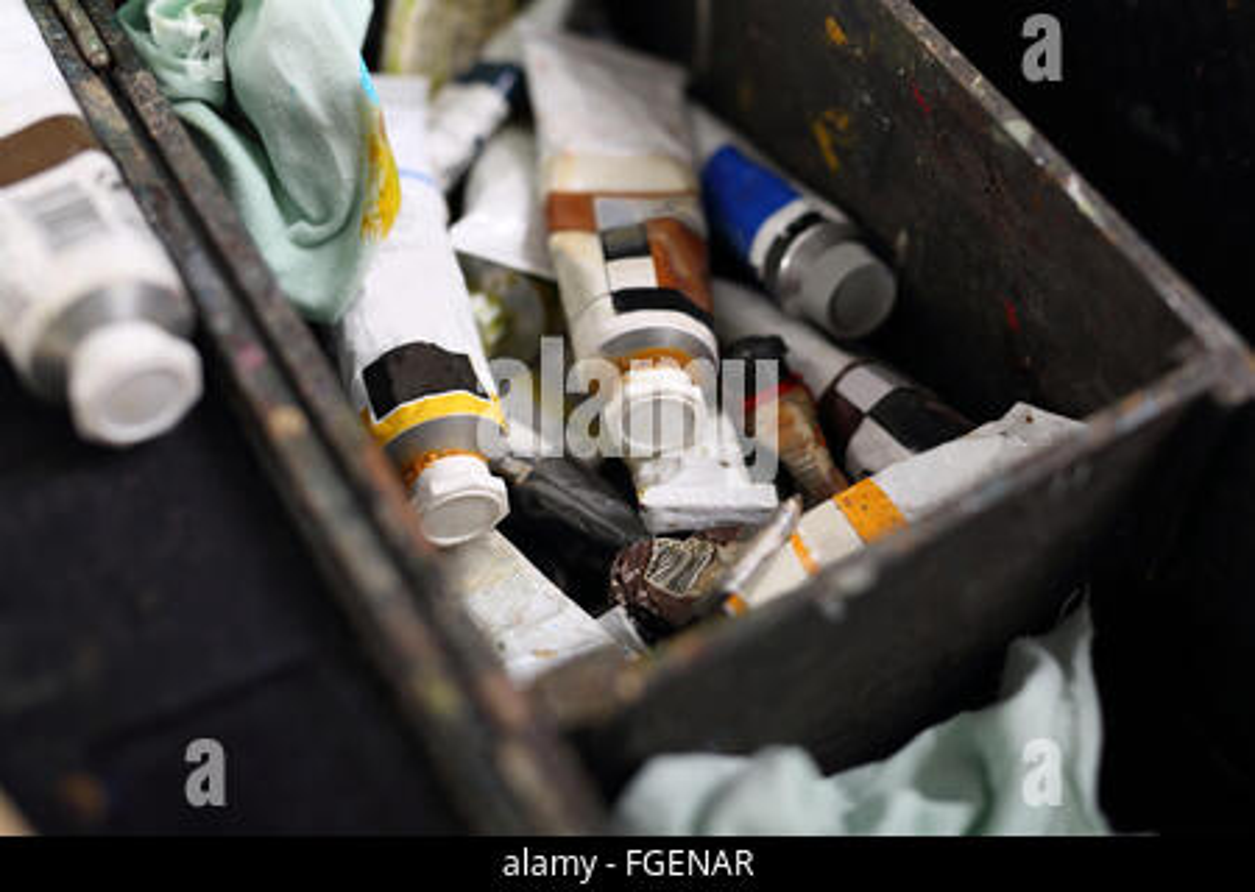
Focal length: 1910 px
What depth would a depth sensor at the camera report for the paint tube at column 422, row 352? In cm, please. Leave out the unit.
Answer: 44.4
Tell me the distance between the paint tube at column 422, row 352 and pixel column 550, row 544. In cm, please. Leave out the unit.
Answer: 5.8
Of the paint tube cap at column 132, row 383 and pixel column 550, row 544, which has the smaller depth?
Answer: paint tube cap at column 132, row 383
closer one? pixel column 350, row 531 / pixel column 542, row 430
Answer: pixel column 350, row 531
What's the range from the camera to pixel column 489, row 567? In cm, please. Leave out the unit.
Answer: 44.5
